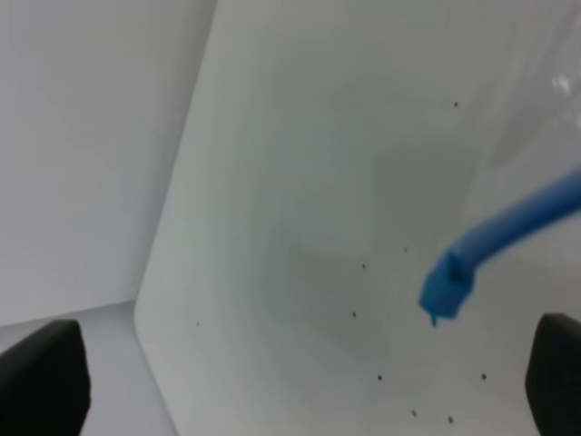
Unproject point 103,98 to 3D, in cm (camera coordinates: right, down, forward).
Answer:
(-15.8, -9.8, 47.2)

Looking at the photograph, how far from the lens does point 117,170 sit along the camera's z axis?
54.6 cm

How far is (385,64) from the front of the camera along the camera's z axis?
300 millimetres

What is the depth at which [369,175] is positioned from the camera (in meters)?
0.324

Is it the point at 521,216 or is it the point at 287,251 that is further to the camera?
the point at 287,251

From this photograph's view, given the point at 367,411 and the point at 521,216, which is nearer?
the point at 521,216

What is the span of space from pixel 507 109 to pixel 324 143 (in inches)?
5.38

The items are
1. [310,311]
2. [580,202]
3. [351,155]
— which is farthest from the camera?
[310,311]

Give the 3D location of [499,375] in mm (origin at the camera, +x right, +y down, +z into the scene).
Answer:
(101, 78, 269)

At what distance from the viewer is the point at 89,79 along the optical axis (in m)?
0.450

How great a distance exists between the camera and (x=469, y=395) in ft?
0.942

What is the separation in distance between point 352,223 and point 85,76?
25.6cm

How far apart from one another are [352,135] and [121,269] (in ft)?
1.450

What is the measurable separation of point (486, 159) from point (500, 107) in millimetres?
24

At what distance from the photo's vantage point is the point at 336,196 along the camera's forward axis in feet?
1.163

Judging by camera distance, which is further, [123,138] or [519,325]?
[123,138]

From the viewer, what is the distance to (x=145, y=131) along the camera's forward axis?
52.4 cm

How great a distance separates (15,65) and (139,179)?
18.3 centimetres

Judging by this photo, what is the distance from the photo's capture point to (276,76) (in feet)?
1.279

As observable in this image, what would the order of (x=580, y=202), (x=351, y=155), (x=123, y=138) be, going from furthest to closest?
(x=123, y=138)
(x=351, y=155)
(x=580, y=202)

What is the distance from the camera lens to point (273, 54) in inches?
15.22

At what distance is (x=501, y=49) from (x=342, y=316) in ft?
0.651

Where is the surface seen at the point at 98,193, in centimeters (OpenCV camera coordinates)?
(-19.3, -2.1, 55.9)
